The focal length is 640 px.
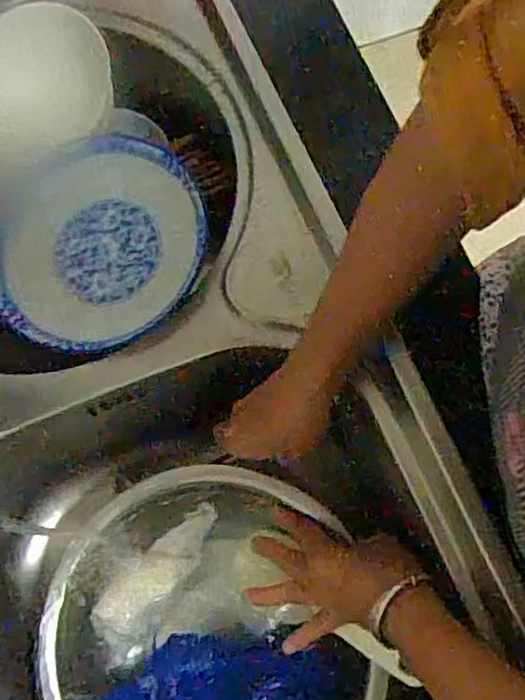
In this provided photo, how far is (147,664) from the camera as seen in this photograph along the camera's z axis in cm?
48.4

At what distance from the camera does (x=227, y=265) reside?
48.7cm

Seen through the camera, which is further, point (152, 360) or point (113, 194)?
point (113, 194)

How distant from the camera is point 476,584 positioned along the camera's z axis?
14.52 inches

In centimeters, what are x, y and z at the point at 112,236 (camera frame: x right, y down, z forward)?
(-11.9, -8.8, 51.1)

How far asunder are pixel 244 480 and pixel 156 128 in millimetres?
345

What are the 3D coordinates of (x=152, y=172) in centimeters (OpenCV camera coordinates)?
(-8.6, -13.8, 50.7)

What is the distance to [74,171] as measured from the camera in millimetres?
535

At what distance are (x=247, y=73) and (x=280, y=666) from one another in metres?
0.453

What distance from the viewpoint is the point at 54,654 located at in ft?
1.584

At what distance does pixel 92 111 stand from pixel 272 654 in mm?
501

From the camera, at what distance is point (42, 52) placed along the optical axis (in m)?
0.561

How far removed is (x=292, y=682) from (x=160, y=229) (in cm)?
36.4

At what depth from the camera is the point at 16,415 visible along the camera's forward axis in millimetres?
453

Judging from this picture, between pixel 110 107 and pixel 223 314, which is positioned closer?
pixel 223 314

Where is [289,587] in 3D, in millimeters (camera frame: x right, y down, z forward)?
(21, 183, 481)

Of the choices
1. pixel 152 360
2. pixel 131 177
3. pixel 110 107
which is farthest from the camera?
pixel 110 107

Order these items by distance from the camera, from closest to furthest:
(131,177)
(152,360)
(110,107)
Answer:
(152,360)
(131,177)
(110,107)

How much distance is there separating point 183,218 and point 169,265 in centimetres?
3.7

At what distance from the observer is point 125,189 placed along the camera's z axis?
518mm

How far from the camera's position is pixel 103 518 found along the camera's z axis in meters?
0.504

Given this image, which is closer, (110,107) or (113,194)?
(113,194)

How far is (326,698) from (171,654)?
12.4 cm
